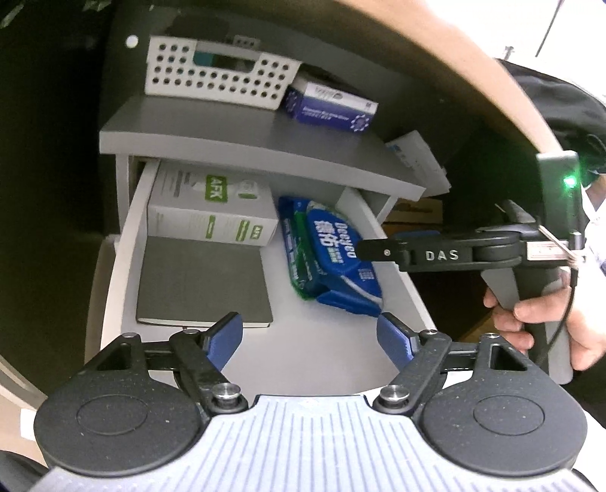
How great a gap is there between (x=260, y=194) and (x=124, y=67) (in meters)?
0.53

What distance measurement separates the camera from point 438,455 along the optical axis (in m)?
0.04

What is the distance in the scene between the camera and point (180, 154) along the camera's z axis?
0.25 m

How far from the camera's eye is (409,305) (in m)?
0.33

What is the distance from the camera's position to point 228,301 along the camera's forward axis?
301mm

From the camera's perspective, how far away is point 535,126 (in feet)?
0.55

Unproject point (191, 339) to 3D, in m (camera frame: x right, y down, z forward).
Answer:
(-0.043, 0.032, 0.093)

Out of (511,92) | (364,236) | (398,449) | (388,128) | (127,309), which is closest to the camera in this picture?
(398,449)

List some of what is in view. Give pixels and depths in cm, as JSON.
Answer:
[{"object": "grey notebook", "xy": [203, 284], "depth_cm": 30.2}, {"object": "white drawer", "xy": [127, 261], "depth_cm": 21.5}, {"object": "blue Deeyeo wipes pack", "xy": [333, 254], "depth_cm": 36.5}, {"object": "white perforated basket", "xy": [218, 78], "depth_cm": 31.0}, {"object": "white AFK box", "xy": [210, 210], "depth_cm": 31.9}, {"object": "blue glove box", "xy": [331, 110], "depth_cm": 38.2}]

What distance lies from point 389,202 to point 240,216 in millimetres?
226

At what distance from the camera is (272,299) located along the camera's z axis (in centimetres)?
34.1

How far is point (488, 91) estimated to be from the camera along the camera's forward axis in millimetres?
133

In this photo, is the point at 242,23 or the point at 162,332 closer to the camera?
the point at 162,332

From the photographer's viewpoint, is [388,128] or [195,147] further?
[388,128]

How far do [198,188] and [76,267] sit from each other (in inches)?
18.56

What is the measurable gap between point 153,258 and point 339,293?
0.22m

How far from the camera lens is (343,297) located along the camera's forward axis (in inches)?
12.73

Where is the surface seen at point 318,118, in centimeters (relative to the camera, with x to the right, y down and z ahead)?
(1.1, -19.2, 38.5)
